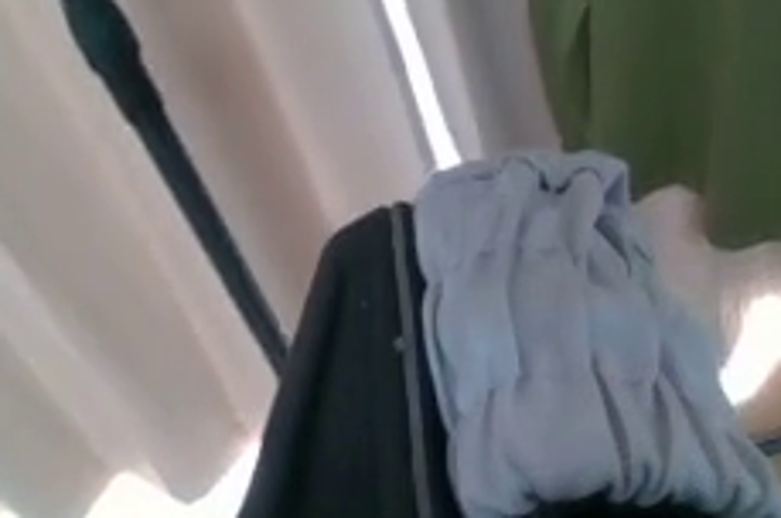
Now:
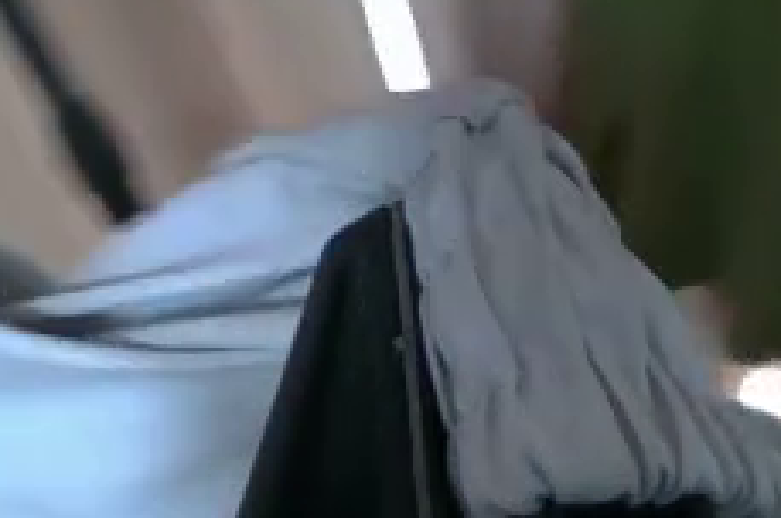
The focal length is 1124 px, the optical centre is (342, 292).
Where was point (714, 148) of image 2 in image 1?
[674, 29]
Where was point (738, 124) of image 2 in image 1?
out of view
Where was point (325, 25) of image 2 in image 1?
out of view
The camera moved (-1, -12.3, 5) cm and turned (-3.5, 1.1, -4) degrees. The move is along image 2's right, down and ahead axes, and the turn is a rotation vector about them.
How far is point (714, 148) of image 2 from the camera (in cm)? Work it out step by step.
In image 1: (674, 29)
Lens distortion: small
With the camera's turn undone = (674, 29) rotated by (3.5, -1.1, 4) degrees = (676, -19)
Shift in y = -19 − 148 = -167 px
Pixels from centre = -19 − 292 = -311 px
Depth = (focal length × move down − pixels from centre × move ahead) ÷ shift = (1124 × (-12.3) − (-311) × 5) ÷ (-167) = (-13825.2 − (-1555)) ÷ (-167) = -12270.2 ÷ (-167) = 73.5 cm
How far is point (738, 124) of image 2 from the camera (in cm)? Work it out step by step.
In image 1: out of view, so can't triangulate
Depth by eye ≈ 69.7 cm
